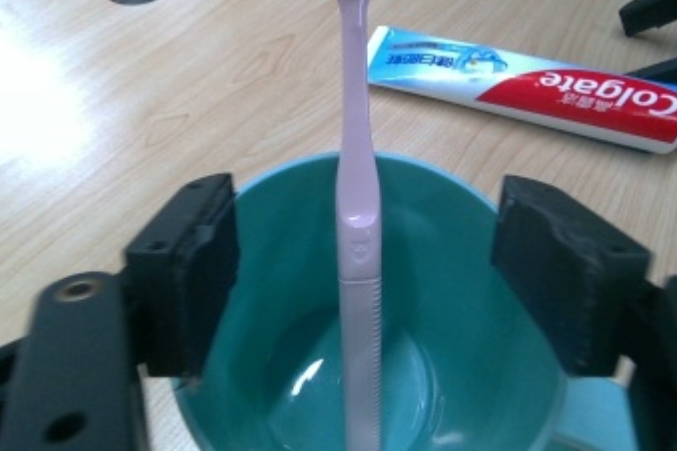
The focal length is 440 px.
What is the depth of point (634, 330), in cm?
6.8
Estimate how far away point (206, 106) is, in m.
0.265
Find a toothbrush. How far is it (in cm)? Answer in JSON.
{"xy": [358, 196], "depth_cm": 9.8}
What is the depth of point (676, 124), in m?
0.230
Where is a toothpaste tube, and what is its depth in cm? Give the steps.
Position in the image: (626, 110)
Endpoints: (543, 124), (556, 62)
Size in the image = √((556 - 543)² + (124 - 62)²) = 63 px
Real size ≈ 3.6 cm
Depth = focal length · real size / size in the image = 440 · 3.6 / 63 = 25.1 cm
